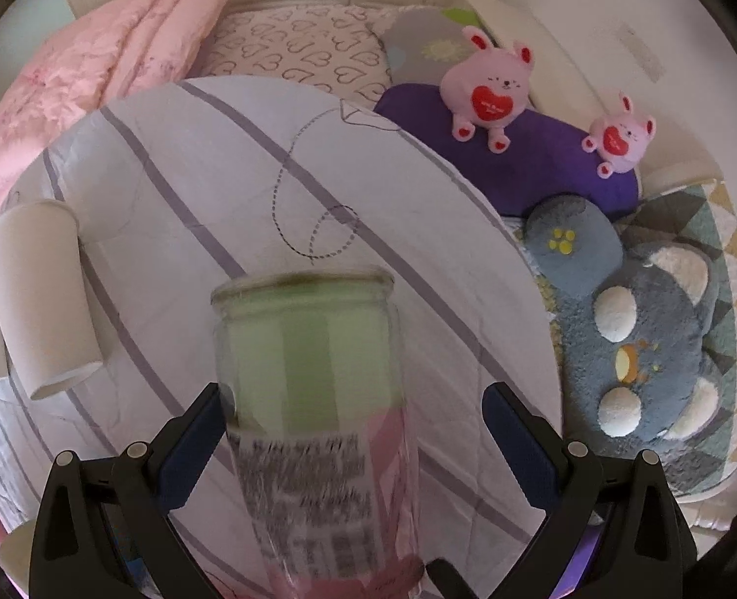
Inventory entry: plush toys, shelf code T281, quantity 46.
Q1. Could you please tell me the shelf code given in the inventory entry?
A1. The shelf code is T281.

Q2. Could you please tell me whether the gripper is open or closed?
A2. The gripper is open, with a wide gap between its two fingers.

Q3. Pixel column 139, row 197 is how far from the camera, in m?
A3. ~0.133 meters

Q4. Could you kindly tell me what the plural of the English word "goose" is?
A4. The plural of "goose" is "geese".

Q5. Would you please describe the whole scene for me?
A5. A clear container with green and pink colouring and a printed label stands on a round, white surface with grey stripes, near a white cup. Around the surface are soft furnishings, including pink quilted fabric and a heart-patterned cushion, along with pink and grey plush toys. Parts of a black and dark blue gripper show at the bottom of the view.

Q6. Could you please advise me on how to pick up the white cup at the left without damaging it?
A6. Grip it gently around its sides, using only light pressure so that it doesn't get crushed.

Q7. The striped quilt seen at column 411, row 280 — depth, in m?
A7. ~0.149 meters

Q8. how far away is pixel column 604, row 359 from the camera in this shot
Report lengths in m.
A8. ~0.418 meters

